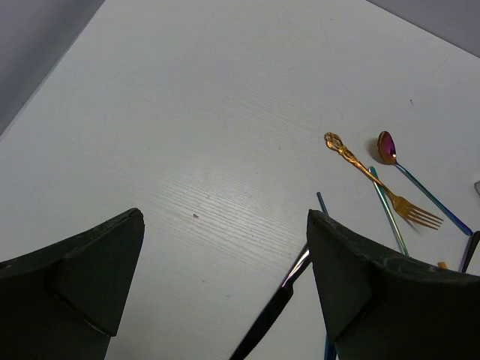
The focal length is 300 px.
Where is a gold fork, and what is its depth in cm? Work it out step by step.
Position in the image: (406, 209)
Endpoints: (326, 141), (437, 230)
Size in the image = sqrt((437 - 326)^2 + (230 - 141)^2) = 142 px
Actual size ≈ 21.0 cm
Depth = focal length * actual size / size in the image = 300 * 21.0 / 142 = 44.4 cm
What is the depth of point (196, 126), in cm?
40.8
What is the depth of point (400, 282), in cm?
6.3
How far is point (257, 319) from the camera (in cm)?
35.1
